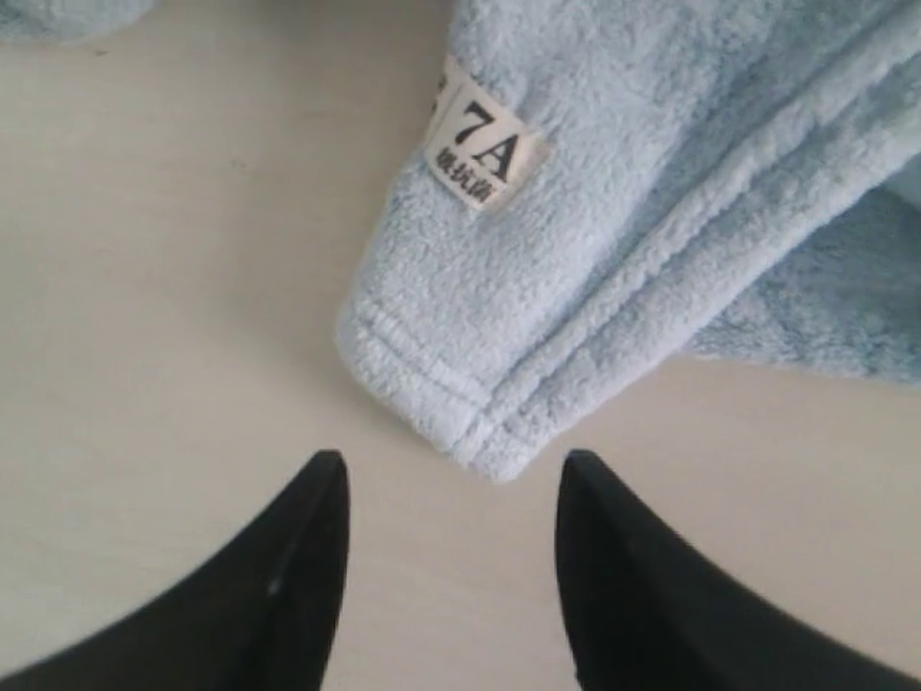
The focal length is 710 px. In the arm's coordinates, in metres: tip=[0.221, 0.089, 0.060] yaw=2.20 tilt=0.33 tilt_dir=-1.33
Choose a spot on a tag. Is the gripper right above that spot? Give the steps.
Tag: pixel (479, 151)
Spot straight below the gripper: (521, 399)
Gap right in the image ≈ -0.010 m
Gap up in the image ≈ 0.058 m
Image right, in the arm's axes = (cos(yaw), sin(yaw)) = (cos(2.20), sin(2.20)) = (-0.589, 0.808)
Image up, in the arm's axes = (-sin(yaw), cos(yaw)) = (-0.808, -0.589)
Move = gap right × image right + gap up × image up = -0.010 × (-0.589, 0.808) + 0.058 × (-0.808, -0.589) = (-0.041, -0.042) m
Goal = tip + move = (0.221, 0.089) + (-0.041, -0.042) = (0.180, 0.047) m
Length of the move = √((-0.041)² + (-0.042)²) = 0.059 m
Lined up (within 0.02 m)? 0.059 ≥ 0.02, so no
